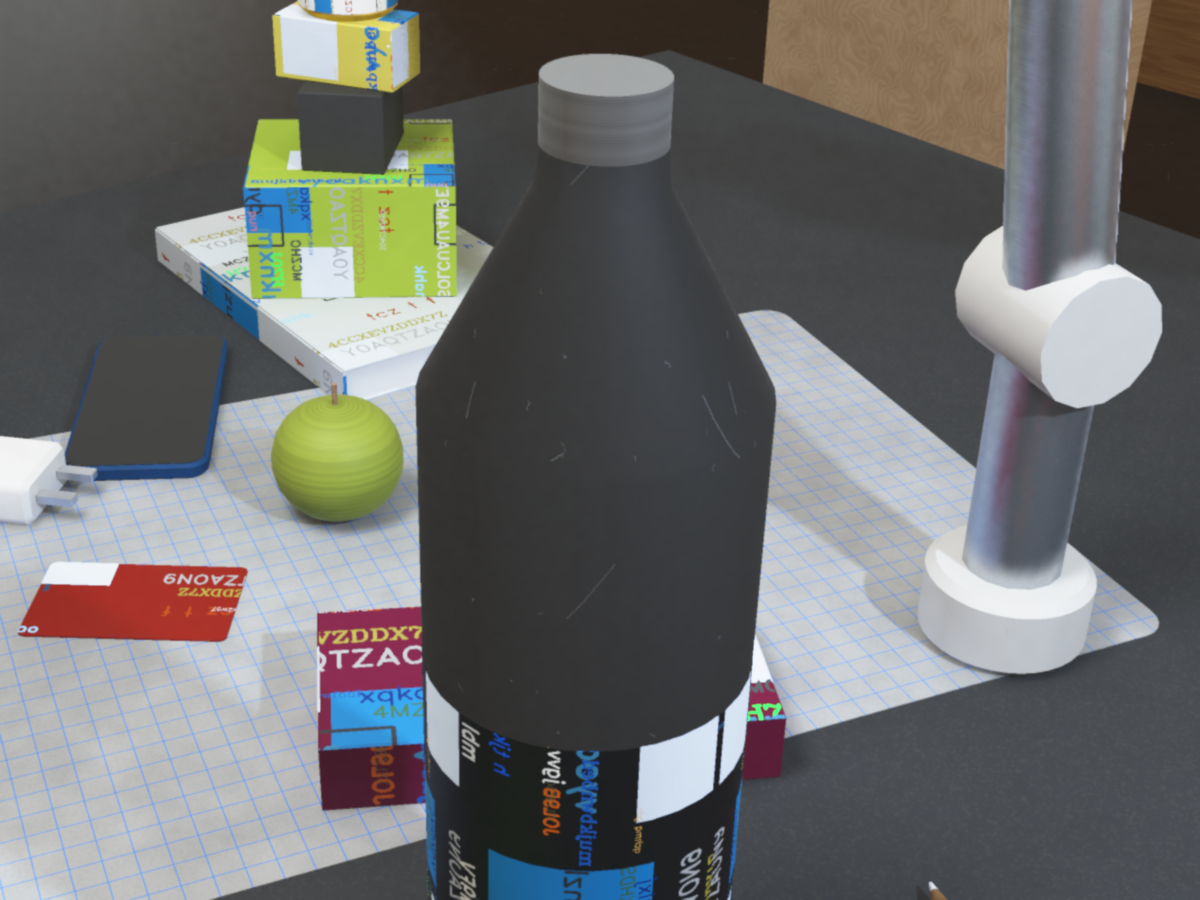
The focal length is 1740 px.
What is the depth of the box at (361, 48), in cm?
92.4
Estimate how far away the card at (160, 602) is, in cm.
73.4
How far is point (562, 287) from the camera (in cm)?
38.7
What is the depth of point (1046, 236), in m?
0.629
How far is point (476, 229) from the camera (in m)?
1.101
